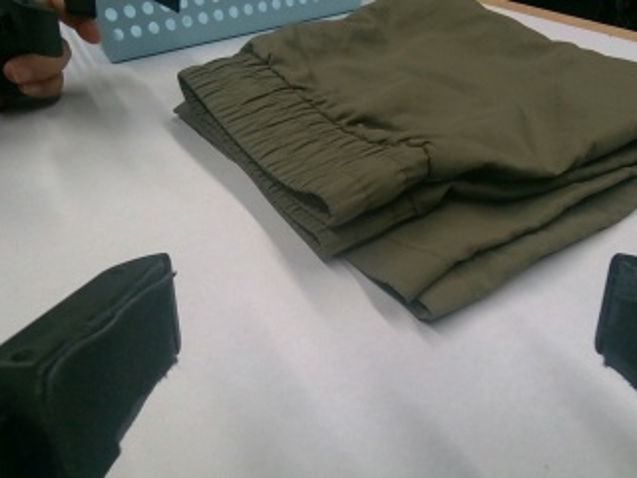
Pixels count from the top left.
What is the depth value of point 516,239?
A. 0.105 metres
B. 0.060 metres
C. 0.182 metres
C
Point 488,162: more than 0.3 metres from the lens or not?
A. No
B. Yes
A
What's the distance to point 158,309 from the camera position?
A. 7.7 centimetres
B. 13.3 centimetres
A
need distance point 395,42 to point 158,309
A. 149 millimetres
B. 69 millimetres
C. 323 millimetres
C
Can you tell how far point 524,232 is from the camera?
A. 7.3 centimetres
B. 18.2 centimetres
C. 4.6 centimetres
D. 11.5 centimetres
B
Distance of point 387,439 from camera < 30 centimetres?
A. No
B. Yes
B
